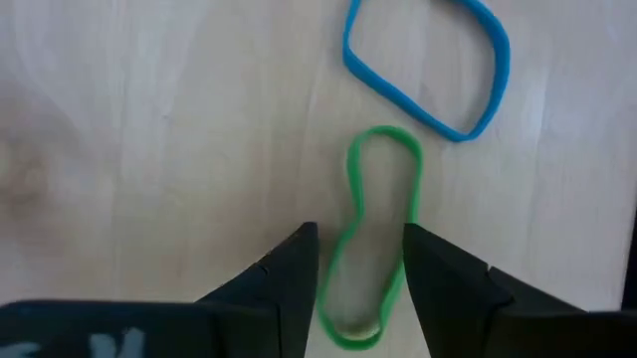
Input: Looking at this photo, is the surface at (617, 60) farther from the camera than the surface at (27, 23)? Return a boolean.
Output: True
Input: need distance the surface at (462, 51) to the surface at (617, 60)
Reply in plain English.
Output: The real-world distance between the surface at (462, 51) and the surface at (617, 60) is approximately 5.3 cm.
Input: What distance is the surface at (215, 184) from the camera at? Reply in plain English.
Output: Seen from the camera, the surface at (215, 184) lies at a depth of 8.9 cm.
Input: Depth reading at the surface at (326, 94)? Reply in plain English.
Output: The z-distance from the camera to the surface at (326, 94) is 9.1 cm.
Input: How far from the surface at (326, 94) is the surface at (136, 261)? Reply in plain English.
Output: The segment joining the surface at (136, 261) and the surface at (326, 94) has a length of 7.0 cm.
